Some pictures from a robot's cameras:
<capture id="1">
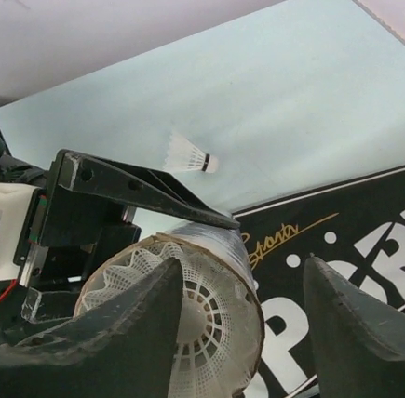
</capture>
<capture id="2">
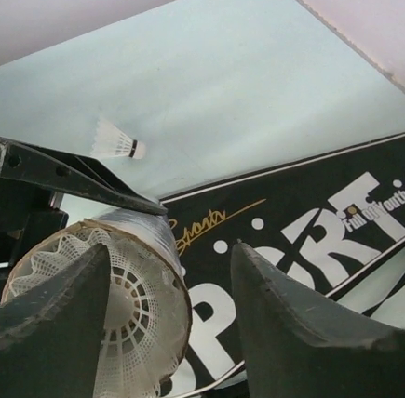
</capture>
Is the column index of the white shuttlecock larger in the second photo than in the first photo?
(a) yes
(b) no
b
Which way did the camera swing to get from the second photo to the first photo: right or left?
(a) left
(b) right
a
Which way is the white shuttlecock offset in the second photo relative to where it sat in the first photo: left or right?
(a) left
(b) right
a
